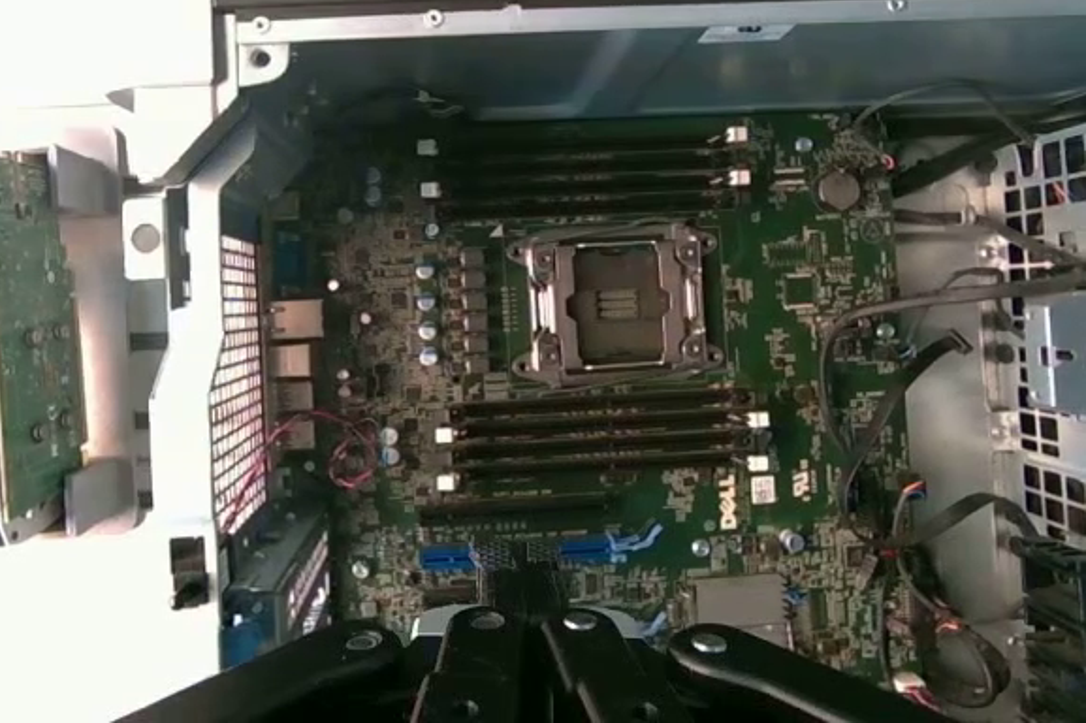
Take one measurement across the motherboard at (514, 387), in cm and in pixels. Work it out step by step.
Real span ~ 26.0 cm
Edges: (274, 382), (815, 395)
Span in the image = sqrt((815 - 274)**2 + (395 - 382)**2) = 541 px
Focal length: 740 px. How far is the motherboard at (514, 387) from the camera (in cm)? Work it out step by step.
Depth = focal length * real span / span in the image = 740 * 26.0 / 541 = 35.6 cm
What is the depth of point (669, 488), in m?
0.36
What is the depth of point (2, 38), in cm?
37.9
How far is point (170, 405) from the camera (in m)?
0.21
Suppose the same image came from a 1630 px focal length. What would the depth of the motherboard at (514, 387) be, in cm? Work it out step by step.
Depth = focal length * real span / span in the image = 1630 * 26.0 / 541 = 78.3 cm
